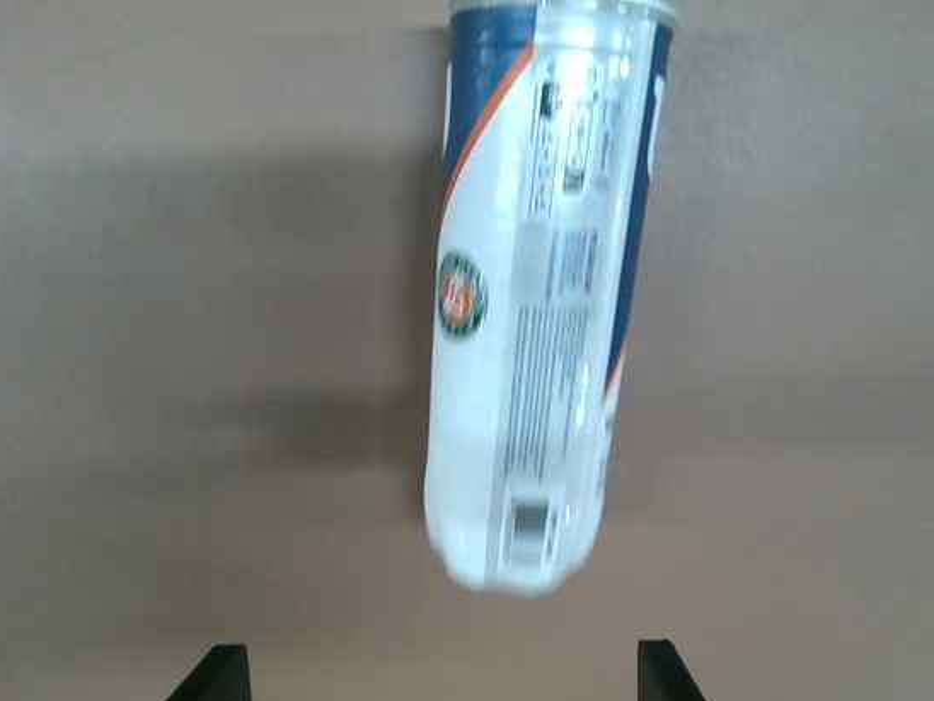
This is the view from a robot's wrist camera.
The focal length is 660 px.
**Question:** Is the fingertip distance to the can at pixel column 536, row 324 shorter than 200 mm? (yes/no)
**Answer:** yes

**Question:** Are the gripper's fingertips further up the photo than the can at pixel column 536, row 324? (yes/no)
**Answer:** no

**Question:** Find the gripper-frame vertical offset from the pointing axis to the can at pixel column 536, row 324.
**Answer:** up by 82 mm

